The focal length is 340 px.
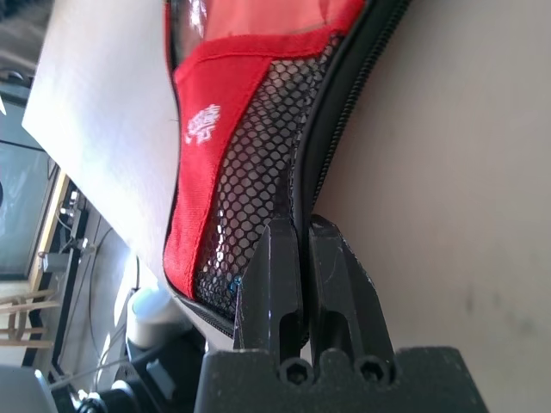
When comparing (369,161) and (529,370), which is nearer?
(529,370)

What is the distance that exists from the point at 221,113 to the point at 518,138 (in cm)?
10.1

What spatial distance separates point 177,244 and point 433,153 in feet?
0.35

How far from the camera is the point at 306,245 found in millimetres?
106

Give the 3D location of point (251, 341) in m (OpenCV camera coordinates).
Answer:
(-0.004, 0.030, 0.074)

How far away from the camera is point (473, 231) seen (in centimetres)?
10.1

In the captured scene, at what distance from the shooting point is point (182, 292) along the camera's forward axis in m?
0.14

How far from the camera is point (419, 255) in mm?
110

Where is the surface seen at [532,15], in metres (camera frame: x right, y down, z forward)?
(0.077, -0.056, 0.098)

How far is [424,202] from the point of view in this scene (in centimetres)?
11.2

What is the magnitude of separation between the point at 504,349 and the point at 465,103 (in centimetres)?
7.4

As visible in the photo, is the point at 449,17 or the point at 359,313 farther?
the point at 449,17

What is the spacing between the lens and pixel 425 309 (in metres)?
0.11

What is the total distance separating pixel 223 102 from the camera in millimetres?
139

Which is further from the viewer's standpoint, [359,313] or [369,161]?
[369,161]

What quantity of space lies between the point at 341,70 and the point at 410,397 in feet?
0.33

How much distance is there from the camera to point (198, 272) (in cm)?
13.4
